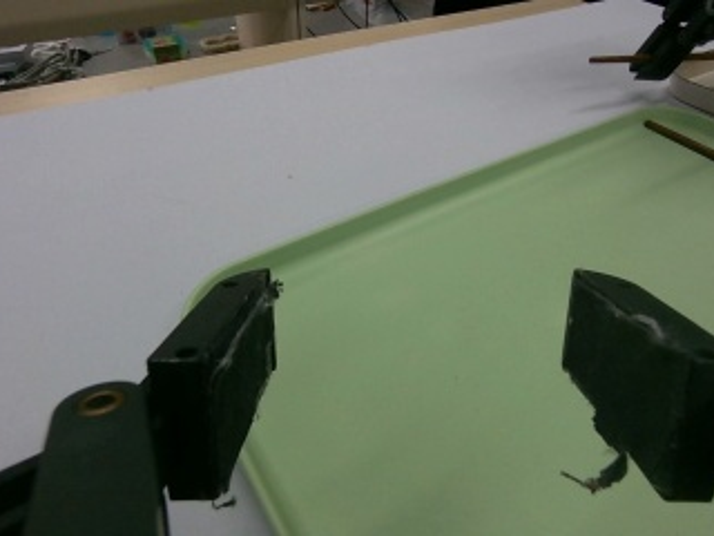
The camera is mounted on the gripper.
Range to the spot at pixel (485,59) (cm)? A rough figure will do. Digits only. 44
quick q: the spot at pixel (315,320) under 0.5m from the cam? yes
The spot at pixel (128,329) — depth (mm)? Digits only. 211
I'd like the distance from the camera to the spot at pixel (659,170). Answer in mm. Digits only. 304
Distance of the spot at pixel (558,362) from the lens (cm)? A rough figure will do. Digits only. 20
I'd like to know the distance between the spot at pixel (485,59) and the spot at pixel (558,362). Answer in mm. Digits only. 336
